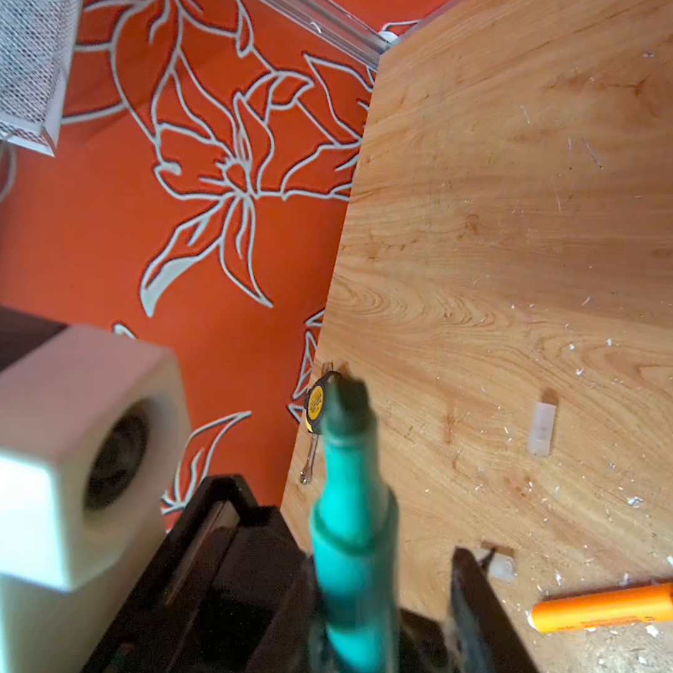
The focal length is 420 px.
Find the depth of the orange pen at (631, 605). I need it in centimeters. Reply in plain English. The depth is 23.4 cm.
to point at the orange pen at (631, 605) how must the gripper move in left right and up down
I need it in centimeters. Reply in plain English. It needs 13.6 cm to the right and 14.5 cm down.
Quick one: gripper-relative move to the teal pen at (353, 555), all three components (centimeters)? Reply in plain English. 0.5 cm to the left, 2.5 cm up and 1.5 cm back from the fingertips.
